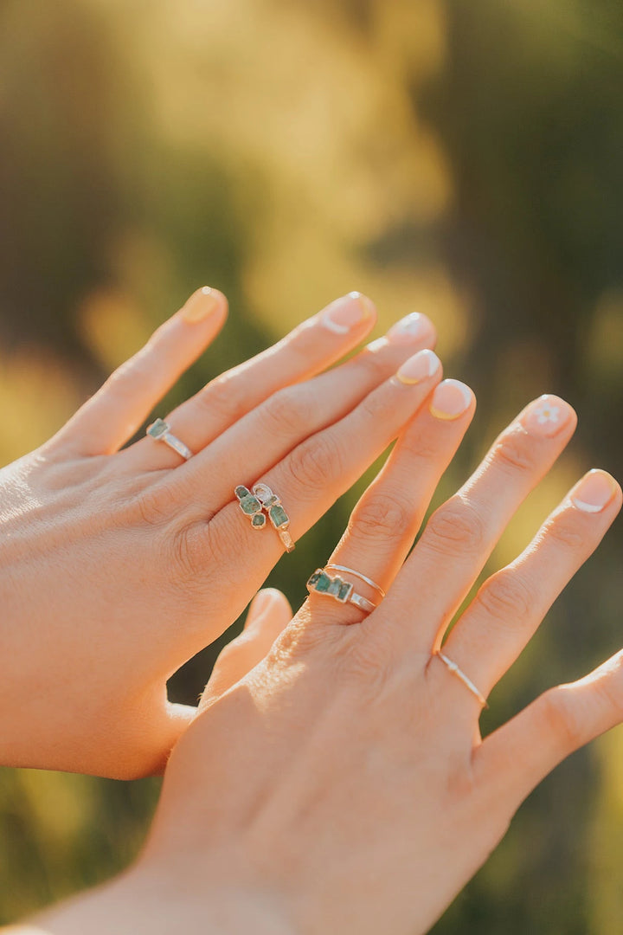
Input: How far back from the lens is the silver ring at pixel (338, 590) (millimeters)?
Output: I'd estimate 317 millimeters.
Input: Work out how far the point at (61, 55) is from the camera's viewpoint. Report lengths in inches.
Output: The point at (61, 55) sits about 17 inches away.
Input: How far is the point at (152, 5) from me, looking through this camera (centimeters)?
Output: Maybe 41 centimeters.
